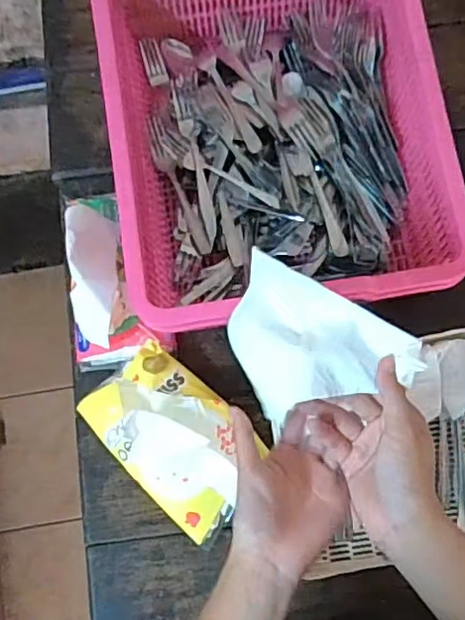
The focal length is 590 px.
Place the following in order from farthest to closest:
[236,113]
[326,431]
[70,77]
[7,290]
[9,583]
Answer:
[7,290] → [9,583] → [70,77] → [236,113] → [326,431]

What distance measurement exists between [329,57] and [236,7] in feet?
0.356

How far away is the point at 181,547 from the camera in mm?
570

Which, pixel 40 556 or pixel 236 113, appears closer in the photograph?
pixel 236 113

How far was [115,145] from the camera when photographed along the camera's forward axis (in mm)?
577

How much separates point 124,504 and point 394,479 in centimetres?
33.3

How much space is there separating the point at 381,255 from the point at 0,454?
1.026 meters

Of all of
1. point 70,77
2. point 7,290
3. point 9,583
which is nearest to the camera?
point 70,77

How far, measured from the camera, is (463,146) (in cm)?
68.9

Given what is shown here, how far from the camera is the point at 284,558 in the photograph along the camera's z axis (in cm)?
36.0

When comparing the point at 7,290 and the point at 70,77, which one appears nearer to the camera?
the point at 70,77

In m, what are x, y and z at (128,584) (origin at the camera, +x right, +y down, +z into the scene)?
(-0.106, 0.278, 0.565)

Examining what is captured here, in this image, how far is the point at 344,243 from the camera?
1.998 ft

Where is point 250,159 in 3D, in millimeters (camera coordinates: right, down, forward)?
(19, -151, 647)

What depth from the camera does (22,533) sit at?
1.211 metres

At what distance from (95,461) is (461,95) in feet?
1.858

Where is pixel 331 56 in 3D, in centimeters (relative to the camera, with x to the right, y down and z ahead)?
(10.4, -25.5, 66.0)

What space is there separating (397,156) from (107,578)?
0.519 metres

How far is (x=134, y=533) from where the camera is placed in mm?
582

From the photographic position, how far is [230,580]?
36.1cm

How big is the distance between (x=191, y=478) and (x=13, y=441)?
2.955 ft

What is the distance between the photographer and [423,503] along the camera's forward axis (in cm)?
34.8

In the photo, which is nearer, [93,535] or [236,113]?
[93,535]
